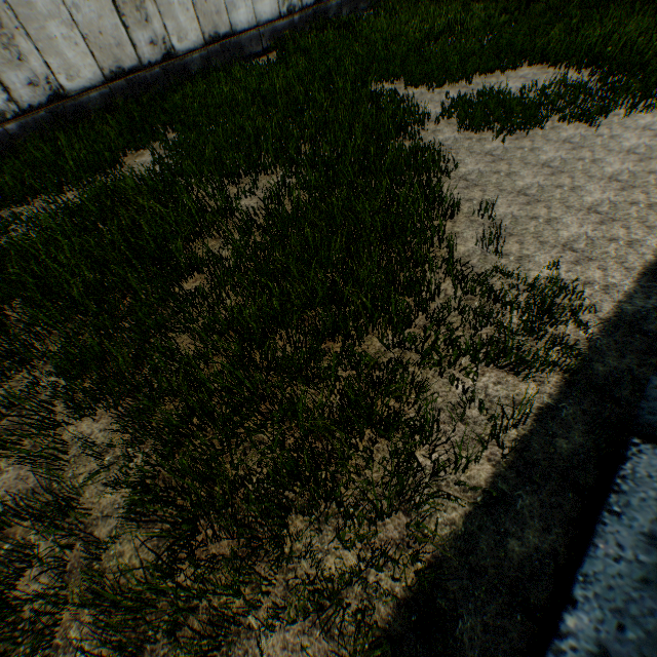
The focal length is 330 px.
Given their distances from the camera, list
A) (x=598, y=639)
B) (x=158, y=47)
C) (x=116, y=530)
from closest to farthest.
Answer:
(x=598, y=639)
(x=116, y=530)
(x=158, y=47)

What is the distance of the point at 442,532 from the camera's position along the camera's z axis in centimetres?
265

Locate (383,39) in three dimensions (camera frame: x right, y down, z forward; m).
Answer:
(1.76, -9.27, 10.54)

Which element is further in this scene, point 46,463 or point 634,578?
point 46,463

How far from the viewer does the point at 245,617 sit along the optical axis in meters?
2.48

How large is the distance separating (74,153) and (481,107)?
31.8 ft

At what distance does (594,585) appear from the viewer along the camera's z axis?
219 cm

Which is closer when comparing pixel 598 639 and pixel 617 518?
pixel 598 639

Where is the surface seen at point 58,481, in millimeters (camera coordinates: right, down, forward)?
(-2732, 1550, 3318)

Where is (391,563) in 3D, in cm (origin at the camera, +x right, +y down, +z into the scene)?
(49, 183, 257)

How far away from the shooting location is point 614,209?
4785 millimetres

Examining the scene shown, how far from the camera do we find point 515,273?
408 centimetres

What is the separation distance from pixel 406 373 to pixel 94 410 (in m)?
3.49

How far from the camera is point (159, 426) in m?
3.39

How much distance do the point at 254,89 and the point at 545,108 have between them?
24.7ft

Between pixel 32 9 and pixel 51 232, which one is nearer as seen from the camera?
pixel 51 232

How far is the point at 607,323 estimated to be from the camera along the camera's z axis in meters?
3.64

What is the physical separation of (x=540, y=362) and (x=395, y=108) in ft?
23.2

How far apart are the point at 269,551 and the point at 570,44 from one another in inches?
493

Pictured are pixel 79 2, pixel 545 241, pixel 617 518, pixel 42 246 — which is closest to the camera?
pixel 617 518

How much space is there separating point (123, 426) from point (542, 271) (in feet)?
16.1

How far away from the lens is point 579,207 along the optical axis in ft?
16.1

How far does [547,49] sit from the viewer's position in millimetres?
8414
